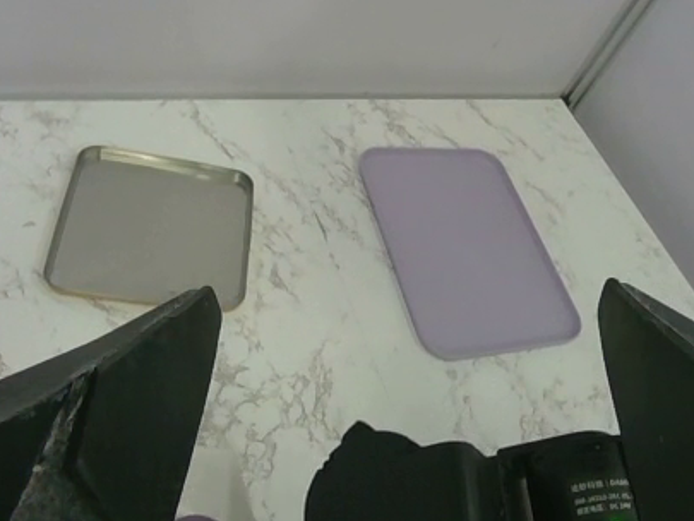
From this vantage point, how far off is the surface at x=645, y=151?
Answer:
1020 mm
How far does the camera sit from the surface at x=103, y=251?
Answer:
686 mm
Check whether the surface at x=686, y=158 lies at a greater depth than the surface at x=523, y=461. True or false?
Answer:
True
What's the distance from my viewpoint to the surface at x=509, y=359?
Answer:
752 mm
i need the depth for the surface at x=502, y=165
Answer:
937 mm
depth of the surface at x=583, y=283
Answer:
856 mm
